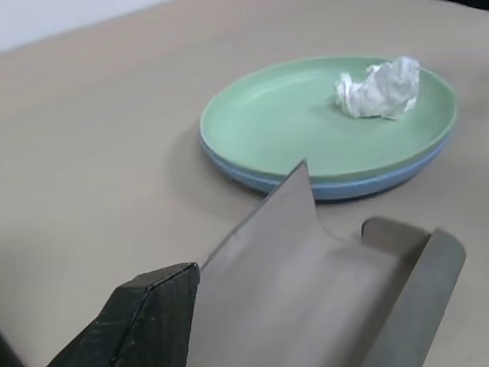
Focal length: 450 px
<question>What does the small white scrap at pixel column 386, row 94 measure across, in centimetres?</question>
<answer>4.5 cm</answer>
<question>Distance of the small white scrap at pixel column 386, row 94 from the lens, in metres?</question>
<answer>0.355 m</answer>
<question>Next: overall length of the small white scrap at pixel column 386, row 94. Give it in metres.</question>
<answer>0.065 m</answer>
